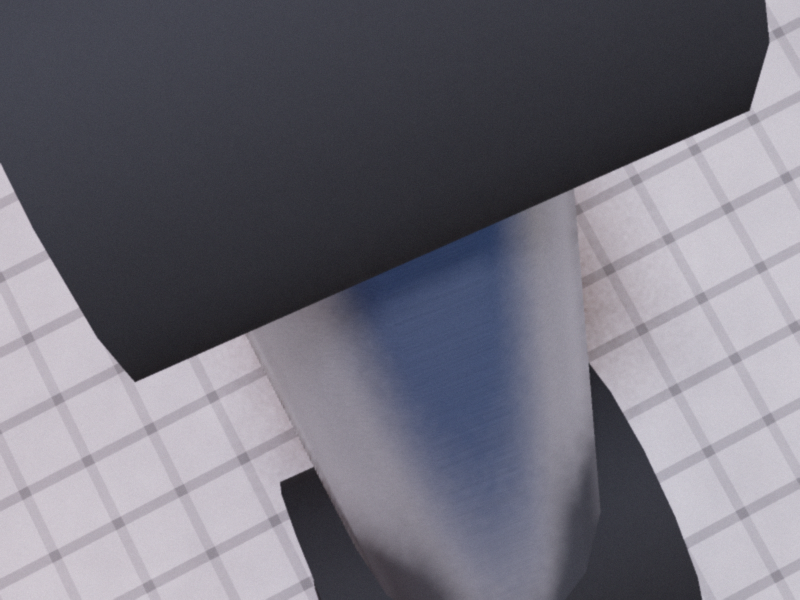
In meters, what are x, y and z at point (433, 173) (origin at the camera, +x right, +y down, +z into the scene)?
(0.004, -0.016, 0.193)

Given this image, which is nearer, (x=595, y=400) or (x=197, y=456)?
(x=595, y=400)

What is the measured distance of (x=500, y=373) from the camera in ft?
0.891

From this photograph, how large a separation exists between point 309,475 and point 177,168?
0.267 metres

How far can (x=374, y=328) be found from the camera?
246 millimetres

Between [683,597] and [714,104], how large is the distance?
235mm

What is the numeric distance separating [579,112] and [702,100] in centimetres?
2.1

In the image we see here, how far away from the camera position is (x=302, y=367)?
0.268m

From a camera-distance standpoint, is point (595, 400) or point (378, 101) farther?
point (595, 400)

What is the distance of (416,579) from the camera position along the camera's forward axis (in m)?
0.364

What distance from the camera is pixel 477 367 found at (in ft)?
0.874

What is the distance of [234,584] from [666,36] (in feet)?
1.376

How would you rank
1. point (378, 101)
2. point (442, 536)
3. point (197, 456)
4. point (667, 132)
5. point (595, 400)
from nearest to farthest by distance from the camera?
1. point (378, 101)
2. point (667, 132)
3. point (442, 536)
4. point (595, 400)
5. point (197, 456)

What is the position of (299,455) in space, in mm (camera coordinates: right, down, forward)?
(-38, 59, 583)

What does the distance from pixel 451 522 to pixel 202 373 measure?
277 mm

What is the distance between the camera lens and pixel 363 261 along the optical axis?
20.6cm

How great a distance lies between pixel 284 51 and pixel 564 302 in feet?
0.376

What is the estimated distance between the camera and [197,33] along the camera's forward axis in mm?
176

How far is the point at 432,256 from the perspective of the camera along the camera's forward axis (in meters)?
0.230

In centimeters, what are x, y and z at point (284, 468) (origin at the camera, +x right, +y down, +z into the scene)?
(-4.4, 6.4, 58.2)

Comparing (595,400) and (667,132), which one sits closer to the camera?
(667,132)

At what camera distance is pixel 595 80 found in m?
0.192

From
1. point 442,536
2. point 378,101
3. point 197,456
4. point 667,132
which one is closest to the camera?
point 378,101
